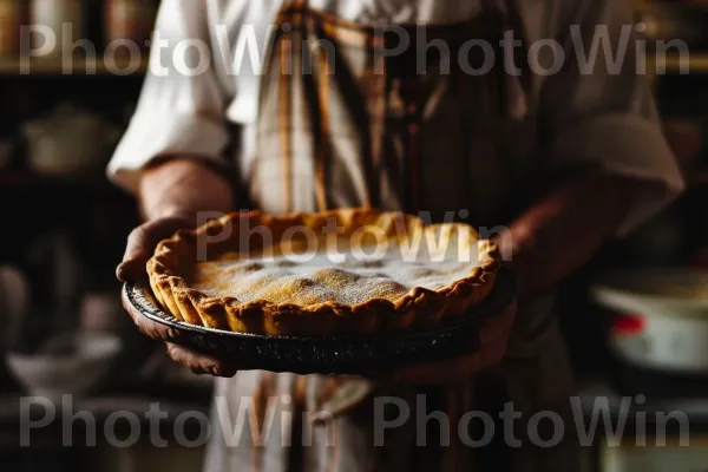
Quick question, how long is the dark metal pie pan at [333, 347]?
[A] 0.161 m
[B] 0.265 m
[B] 0.265 m
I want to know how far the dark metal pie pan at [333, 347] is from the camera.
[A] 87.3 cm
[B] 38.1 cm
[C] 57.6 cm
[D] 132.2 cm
[A] 87.3 cm
